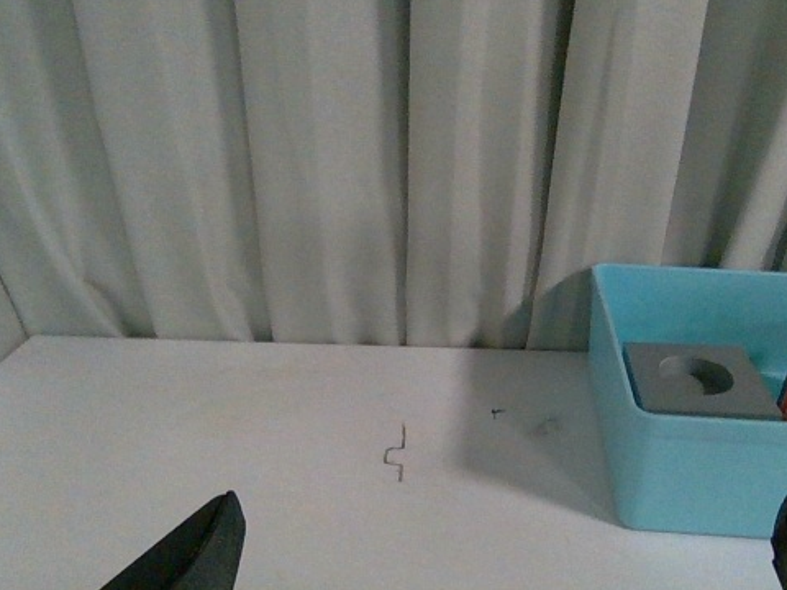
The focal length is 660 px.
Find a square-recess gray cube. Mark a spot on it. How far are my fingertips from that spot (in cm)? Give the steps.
Where the fingertips would meet: at (493, 501), depth ≈ 10.2 cm
Square-recess gray cube: at (677, 377), depth ≈ 47.5 cm
Forward = object depth - fingertip depth = 47.5 - 10.2 = 37.3 cm
Right of the fingertips ≈ 16.7 cm
Down from the fingertips ≈ -1.1 cm
Straight-line distance = √(forward² + right² + down²) = √(37.3² + 16.7² + (-1.1)²) = 40.9 cm
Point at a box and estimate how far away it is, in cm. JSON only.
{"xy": [696, 476], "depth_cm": 41.6}
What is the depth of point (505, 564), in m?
0.429
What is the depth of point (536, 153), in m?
0.543
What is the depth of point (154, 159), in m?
0.545
